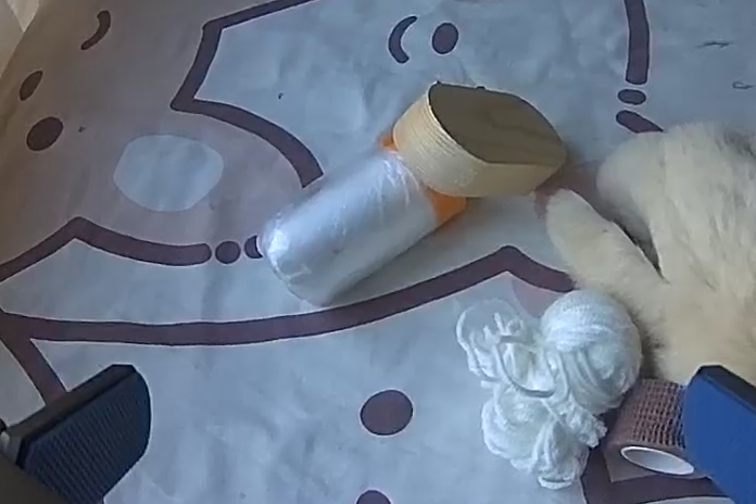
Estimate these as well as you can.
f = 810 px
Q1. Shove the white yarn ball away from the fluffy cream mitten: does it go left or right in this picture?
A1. left

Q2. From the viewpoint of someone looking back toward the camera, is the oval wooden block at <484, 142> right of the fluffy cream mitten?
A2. yes

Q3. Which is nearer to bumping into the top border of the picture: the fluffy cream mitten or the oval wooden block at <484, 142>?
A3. the oval wooden block

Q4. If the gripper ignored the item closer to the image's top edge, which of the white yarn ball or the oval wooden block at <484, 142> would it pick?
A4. the white yarn ball

